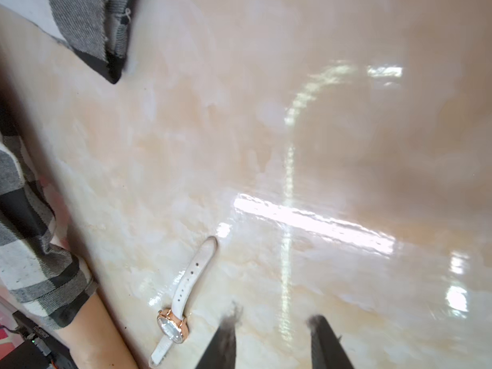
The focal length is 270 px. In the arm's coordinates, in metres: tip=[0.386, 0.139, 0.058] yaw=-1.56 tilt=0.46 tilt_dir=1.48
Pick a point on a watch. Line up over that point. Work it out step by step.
Watch: pixel (171, 319)
Going straight down, the gripper lands at: (312, 253)
Offset right in the image ≈ -0.116 m
Offset up in the image ≈ -0.105 m
Image right, in the arm's axes = (cos(yaw), sin(yaw)) = (cos(-1.56), sin(-1.56)) = (0.011, -1.000)
Image up, in the arm's axes = (-sin(yaw), cos(yaw)) = (1.000, 0.011)
Move = offset right · image right + offset up · image up = -0.116 · (0.011, -1.000) + (-0.105) · (1.000, 0.011) = (-0.106, 0.115) m
Goal = tip + move = (0.386, 0.139) + (-0.106, 0.115) = (0.280, 0.254) m
Length of the move = √((-0.106)² + 0.115²) = 0.156 m
Lined up to begin with (within 0.02 m)? 0.156 ≥ 0.02, so no
